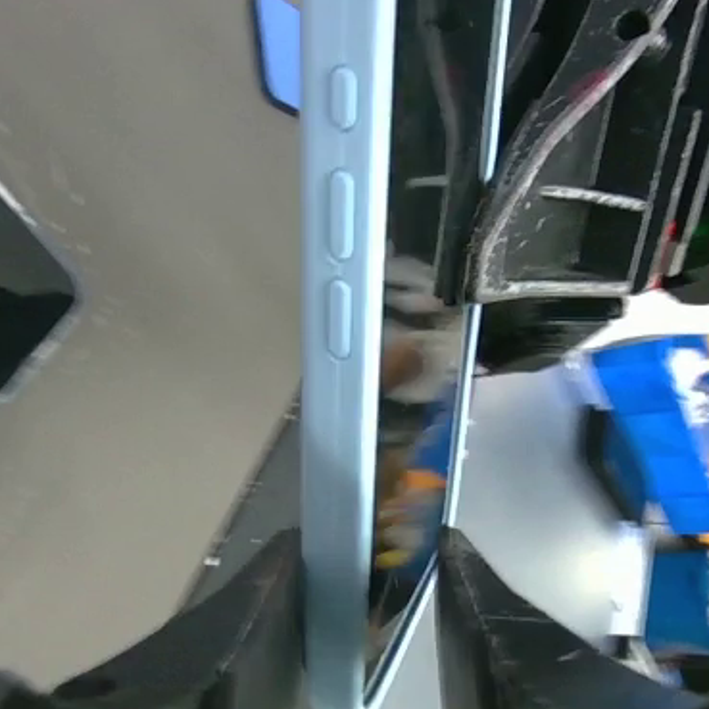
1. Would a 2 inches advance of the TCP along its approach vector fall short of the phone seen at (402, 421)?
no
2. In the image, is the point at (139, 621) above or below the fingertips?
below
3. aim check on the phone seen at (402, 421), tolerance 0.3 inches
no
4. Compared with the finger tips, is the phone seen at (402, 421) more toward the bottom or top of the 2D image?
top
